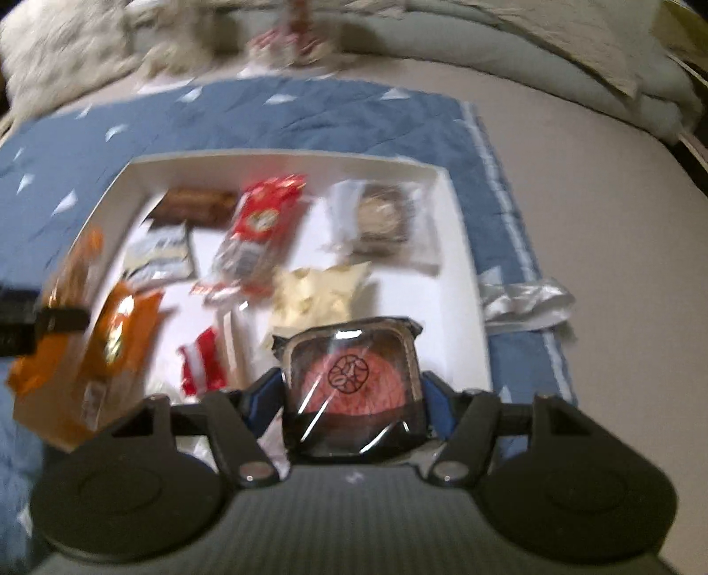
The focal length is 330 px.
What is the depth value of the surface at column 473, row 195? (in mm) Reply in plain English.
I'd estimate 322 millimetres.
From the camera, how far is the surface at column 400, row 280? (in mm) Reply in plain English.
249 millimetres.
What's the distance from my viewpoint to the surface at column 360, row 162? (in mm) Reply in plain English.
The camera is 267 millimetres from the surface at column 360, row 162.
